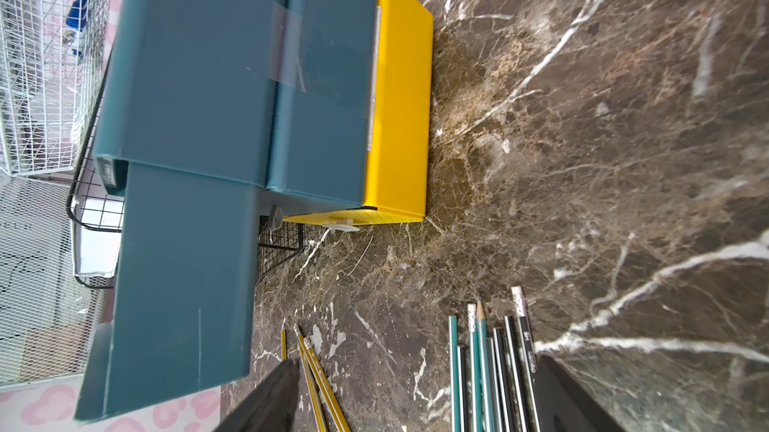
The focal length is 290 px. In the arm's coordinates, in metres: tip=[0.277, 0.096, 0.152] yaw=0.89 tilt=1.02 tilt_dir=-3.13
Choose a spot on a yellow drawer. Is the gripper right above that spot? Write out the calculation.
Yellow drawer: at (397, 109)
Where the gripper would land: (566, 335)
Gap right in the picture ≈ -0.099 m
Gap up in the picture ≈ 0.173 m
Picture right, in the arm's axes = (cos(yaw), sin(yaw)) = (cos(0.89), sin(0.89)) = (0.629, 0.777)
Picture up, in the arm's axes = (-sin(yaw), cos(yaw)) = (-0.777, 0.629)
Move = gap right × picture right + gap up × picture up = -0.099 × (0.629, 0.777) + 0.173 × (-0.777, 0.629) = (-0.197, 0.032) m
Target = tip + move = (0.277, 0.096) + (-0.197, 0.032) = (0.080, 0.128) m
Length of the move = √((-0.197)² + 0.032²) = 0.200 m
Lined up (within 0.02 m)? 0.200 ≥ 0.02, so no
